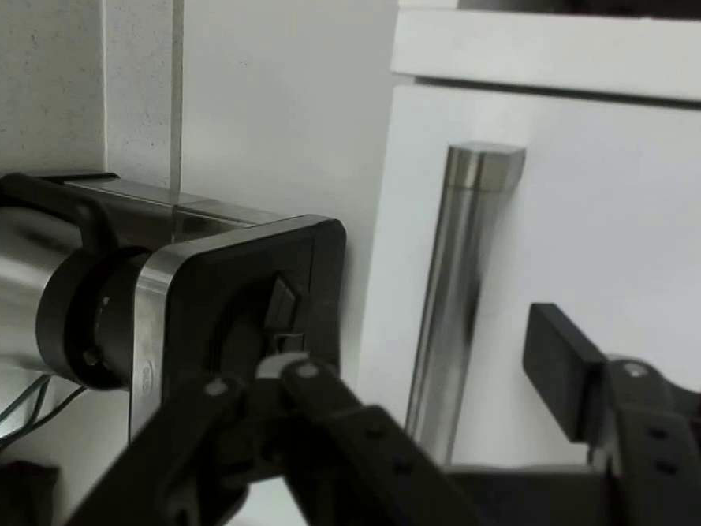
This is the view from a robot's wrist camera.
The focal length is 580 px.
From where the picture was taken, the spot at (481, 91) is about 17.8 centimetres away.
The segment joining the spot at (10, 375) and the spot at (240, 431) has a length of 67.5 centimetres.
From where the picture was taken, the spot at (240, 431) is about 11.2 centimetres away.
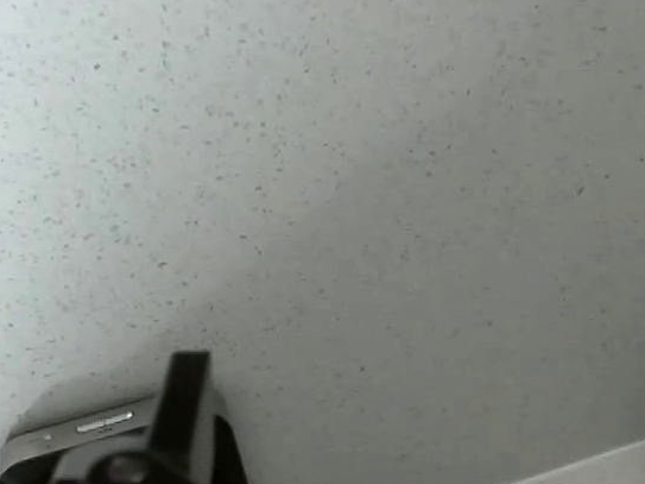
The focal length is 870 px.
From where the picture was taken, the spot at (454, 26) is about 53.3 centimetres away.
The segment joining the spot at (366, 318) and the spot at (377, 38) has a length of 22.2 centimetres.
From where the picture was taken, the spot at (366, 318) is about 65.7 centimetres away.
